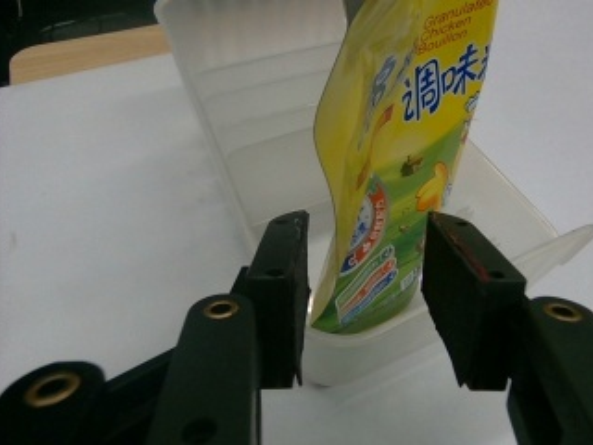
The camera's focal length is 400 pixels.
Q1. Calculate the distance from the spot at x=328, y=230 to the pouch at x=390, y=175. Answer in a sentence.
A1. Between the spot at x=328, y=230 and the pouch at x=390, y=175, the distance is 0.102 m.

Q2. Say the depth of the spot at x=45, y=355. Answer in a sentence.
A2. The z-distance from the camera to the spot at x=45, y=355 is 0.214 m.

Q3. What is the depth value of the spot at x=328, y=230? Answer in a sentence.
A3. The spot at x=328, y=230 sits 0.251 m from the camera.

